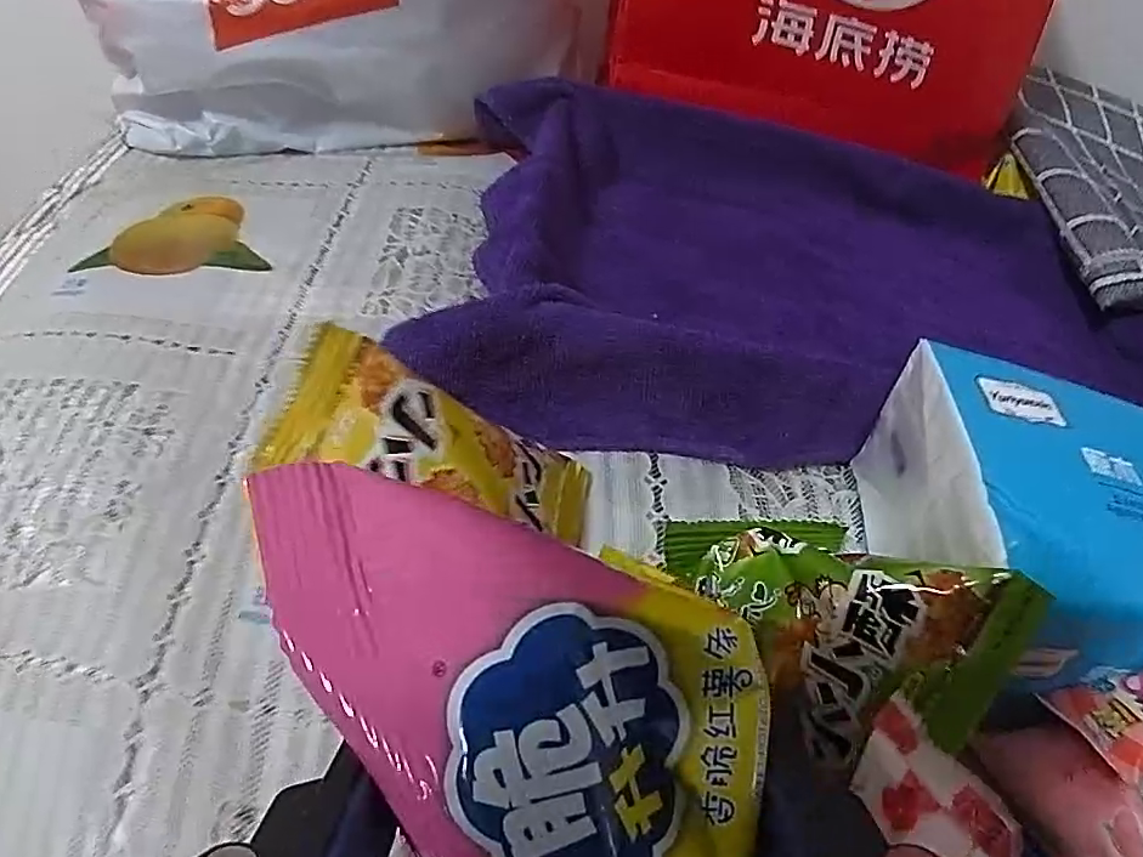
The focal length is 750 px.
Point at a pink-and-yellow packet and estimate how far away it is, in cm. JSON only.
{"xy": [556, 719], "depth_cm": 9.1}
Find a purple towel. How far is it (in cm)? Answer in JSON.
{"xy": [699, 281], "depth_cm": 27.9}
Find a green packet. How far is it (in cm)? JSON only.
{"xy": [854, 631], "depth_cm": 14.3}
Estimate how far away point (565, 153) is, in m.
0.28
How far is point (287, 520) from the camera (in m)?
0.11
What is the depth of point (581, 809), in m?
0.09
